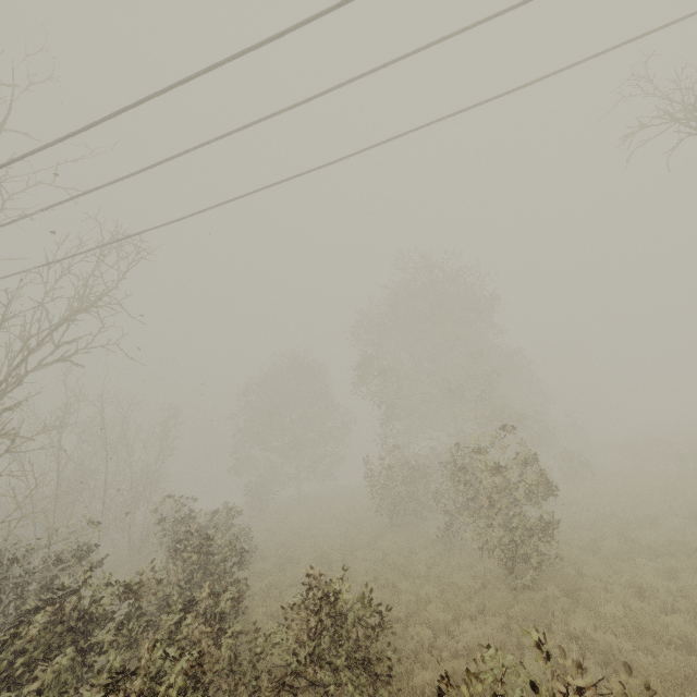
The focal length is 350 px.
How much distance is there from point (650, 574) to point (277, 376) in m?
31.4

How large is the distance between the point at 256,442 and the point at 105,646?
28.1 meters

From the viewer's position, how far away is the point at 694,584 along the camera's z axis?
7.96 m

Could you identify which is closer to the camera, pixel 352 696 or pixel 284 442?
pixel 352 696

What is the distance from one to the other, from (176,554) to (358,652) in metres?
5.37

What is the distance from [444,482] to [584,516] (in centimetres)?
653

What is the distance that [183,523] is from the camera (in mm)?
12820

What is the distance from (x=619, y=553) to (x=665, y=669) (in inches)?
203

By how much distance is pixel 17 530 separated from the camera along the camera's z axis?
2808cm

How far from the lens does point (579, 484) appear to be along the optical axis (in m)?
21.3

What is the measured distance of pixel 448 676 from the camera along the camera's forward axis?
133 inches

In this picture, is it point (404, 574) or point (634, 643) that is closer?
point (634, 643)

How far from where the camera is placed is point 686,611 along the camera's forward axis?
7.55 m

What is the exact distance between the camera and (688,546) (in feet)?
32.4

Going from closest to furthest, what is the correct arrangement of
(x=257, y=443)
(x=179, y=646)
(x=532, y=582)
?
(x=179, y=646)
(x=532, y=582)
(x=257, y=443)

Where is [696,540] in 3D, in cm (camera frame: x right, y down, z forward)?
(1021, 564, 1023)

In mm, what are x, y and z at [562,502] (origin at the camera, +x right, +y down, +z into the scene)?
(11034, 7946, 17969)

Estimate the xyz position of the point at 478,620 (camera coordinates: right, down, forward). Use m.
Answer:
(3.02, 6.30, 8.08)

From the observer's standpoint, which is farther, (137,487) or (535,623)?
(137,487)

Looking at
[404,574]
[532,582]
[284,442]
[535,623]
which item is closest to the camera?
[535,623]

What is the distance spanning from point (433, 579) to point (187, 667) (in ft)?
24.8

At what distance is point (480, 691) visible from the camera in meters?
3.29
